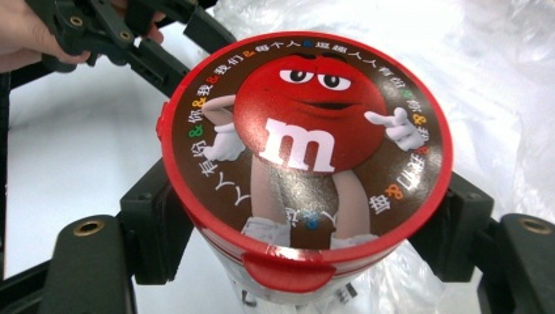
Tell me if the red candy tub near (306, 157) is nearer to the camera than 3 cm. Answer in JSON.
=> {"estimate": false}
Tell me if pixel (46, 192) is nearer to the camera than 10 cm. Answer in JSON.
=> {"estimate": false}
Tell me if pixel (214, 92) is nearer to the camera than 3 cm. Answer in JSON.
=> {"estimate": false}
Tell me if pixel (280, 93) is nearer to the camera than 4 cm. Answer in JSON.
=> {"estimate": false}
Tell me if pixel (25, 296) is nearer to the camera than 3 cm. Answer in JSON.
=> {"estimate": false}
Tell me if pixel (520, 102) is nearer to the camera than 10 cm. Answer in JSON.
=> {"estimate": false}
